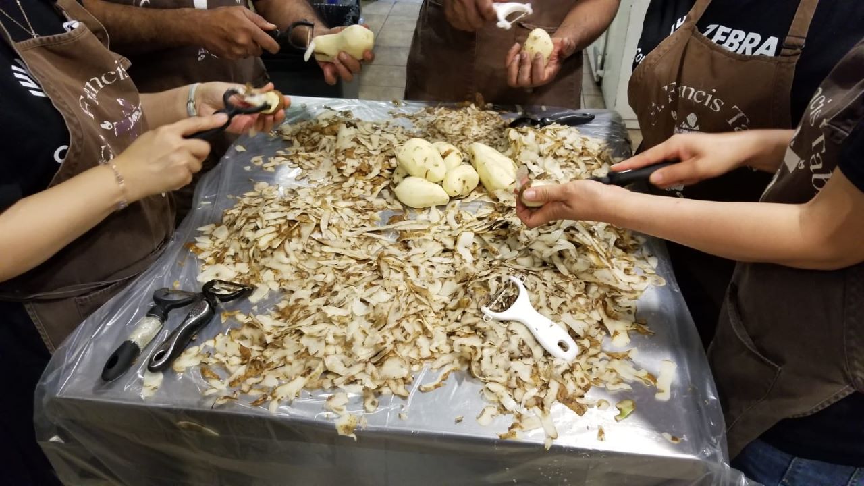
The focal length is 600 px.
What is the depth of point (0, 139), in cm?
64.6
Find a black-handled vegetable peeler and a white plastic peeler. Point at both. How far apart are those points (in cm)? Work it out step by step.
Black-handled vegetable peeler: at (195, 322), depth ~ 74.9 cm
White plastic peeler: at (536, 325), depth ~ 73.1 cm
Gap in the image plane ~ 42.1 cm
Depth gap = 74.9 - 73.1 = 1.8 cm
Total distance = sqrt(gap in the image plane**2 + depth gap**2) = sqrt(42.1**2 + 1.8**2) = 42.1 cm
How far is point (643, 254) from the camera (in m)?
0.882
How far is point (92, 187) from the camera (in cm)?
69.6
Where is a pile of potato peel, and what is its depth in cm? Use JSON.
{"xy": [416, 276], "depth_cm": 82.0}
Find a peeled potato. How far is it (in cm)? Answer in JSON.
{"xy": [341, 43], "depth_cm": 104.6}
